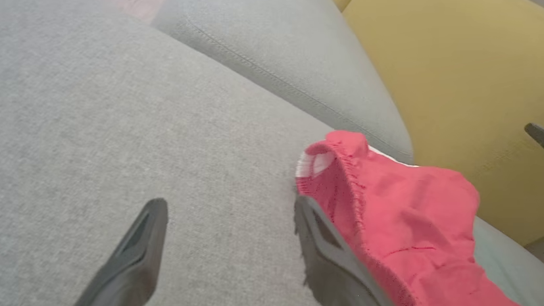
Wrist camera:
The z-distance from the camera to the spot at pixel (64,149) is 15.7cm.
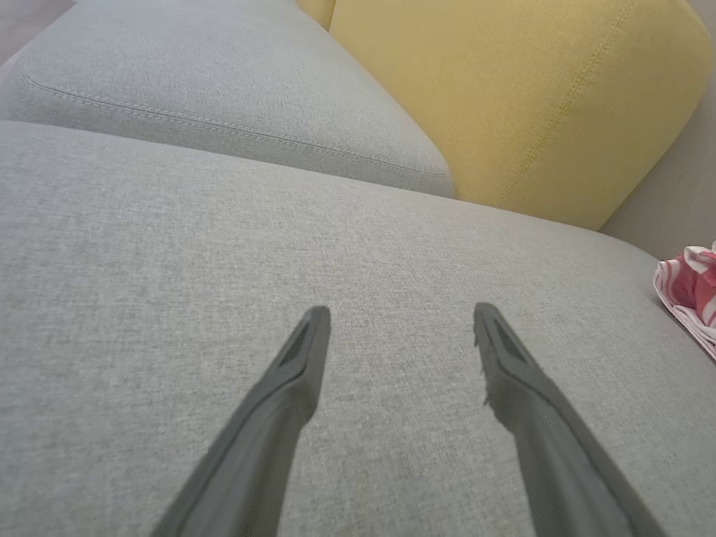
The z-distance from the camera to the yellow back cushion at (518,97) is 52.5cm.
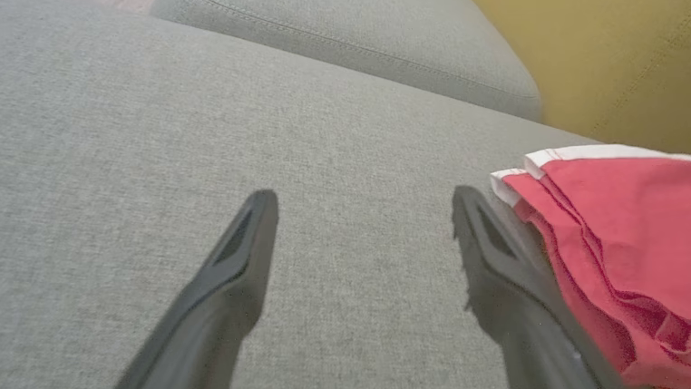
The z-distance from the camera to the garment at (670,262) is 22.7cm.
